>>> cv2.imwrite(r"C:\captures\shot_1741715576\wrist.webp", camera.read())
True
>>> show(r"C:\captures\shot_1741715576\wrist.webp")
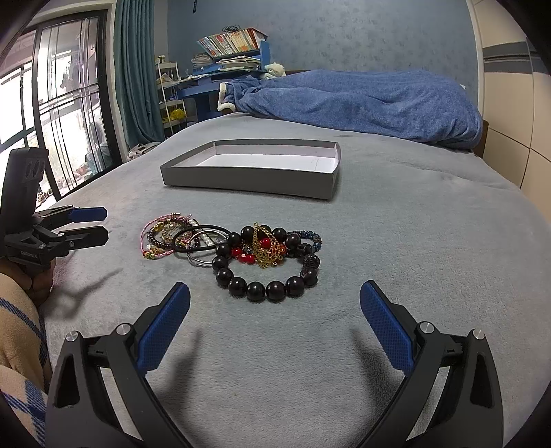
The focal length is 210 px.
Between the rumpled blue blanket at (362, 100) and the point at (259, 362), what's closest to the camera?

the point at (259, 362)

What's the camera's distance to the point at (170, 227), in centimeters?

approx. 23.3 cm

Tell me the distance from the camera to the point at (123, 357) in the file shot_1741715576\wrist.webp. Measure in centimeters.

approx. 4.7 cm

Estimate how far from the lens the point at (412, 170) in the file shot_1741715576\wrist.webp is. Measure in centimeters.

approx. 38.3 cm

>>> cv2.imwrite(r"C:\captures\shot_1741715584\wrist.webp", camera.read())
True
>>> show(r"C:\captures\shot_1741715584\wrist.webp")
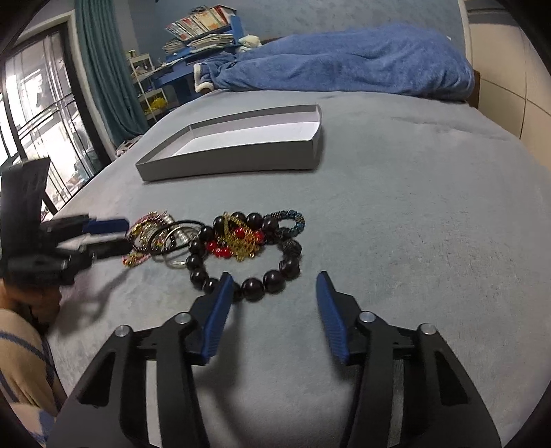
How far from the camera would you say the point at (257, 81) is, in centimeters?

approx. 86.2 cm

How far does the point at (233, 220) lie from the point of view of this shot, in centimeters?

approx. 16.7 cm

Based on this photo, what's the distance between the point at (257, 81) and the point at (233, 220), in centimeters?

approx. 98.9 cm

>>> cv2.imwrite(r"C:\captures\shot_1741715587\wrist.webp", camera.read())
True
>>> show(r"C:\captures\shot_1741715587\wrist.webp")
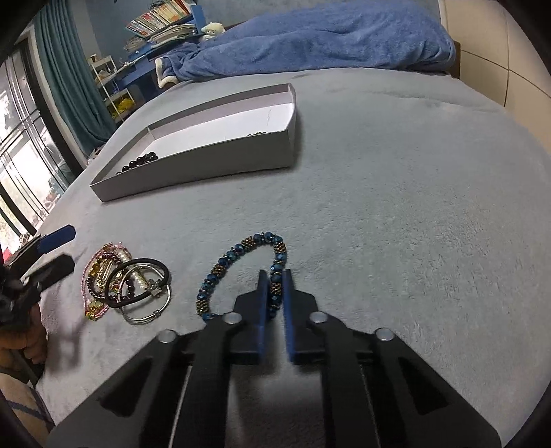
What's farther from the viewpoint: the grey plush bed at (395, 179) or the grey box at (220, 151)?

the grey box

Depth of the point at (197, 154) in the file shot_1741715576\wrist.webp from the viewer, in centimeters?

approx. 42.6 cm

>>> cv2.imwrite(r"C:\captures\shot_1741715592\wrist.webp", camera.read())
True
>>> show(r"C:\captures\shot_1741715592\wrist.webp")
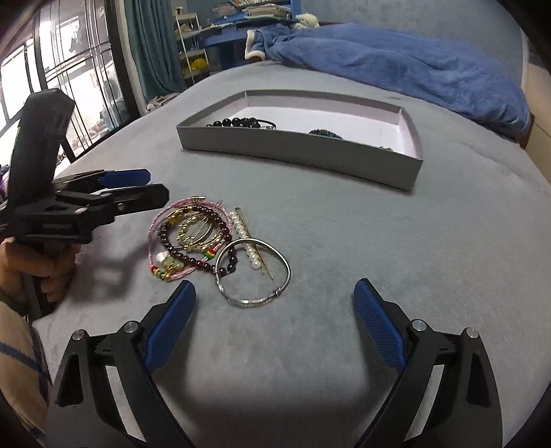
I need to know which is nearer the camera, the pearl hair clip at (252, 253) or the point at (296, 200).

the pearl hair clip at (252, 253)

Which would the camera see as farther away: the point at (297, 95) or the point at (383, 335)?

the point at (297, 95)

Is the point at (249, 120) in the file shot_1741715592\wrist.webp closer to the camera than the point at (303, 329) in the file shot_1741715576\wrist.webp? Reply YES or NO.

NO

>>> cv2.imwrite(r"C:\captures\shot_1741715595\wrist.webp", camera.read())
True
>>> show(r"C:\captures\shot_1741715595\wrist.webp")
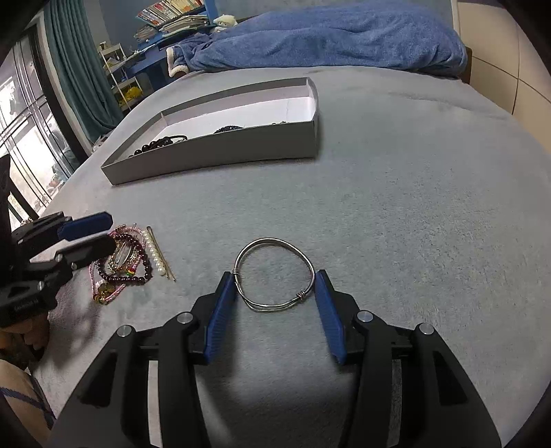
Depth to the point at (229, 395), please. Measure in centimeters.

approx. 7.8 cm

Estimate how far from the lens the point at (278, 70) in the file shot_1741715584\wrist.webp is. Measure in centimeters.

approx. 81.7 cm

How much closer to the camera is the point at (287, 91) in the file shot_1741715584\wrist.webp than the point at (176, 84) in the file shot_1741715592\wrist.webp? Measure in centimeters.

79.6 cm

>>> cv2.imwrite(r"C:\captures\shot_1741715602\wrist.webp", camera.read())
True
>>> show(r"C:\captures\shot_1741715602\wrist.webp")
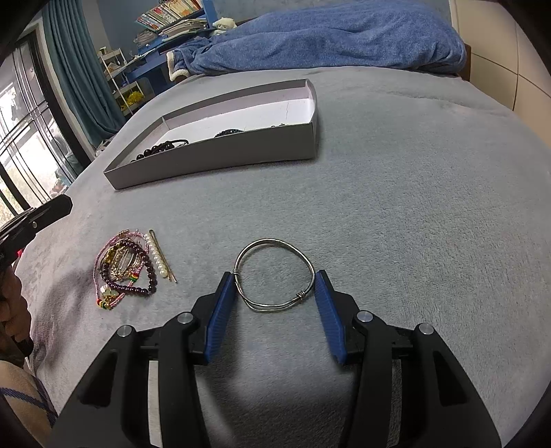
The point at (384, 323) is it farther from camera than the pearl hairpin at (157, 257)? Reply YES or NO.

NO

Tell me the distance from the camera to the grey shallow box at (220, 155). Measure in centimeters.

approx. 19.5 cm

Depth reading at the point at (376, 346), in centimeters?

approx. 5.6 cm

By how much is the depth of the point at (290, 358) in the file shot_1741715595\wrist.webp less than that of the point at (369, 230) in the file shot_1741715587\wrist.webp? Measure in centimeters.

4.0 cm

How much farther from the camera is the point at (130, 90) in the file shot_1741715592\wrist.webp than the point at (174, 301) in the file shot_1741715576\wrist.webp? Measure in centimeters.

130.0 cm

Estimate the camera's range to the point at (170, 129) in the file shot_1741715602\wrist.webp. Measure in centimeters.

approx. 36.3 cm

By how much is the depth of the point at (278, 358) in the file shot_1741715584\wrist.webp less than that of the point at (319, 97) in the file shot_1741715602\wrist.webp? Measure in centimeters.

21.5 cm

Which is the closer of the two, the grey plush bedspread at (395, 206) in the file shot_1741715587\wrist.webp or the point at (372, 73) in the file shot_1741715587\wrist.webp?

the grey plush bedspread at (395, 206) in the file shot_1741715587\wrist.webp

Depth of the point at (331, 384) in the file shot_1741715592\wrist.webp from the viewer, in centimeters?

approx. 8.2 cm

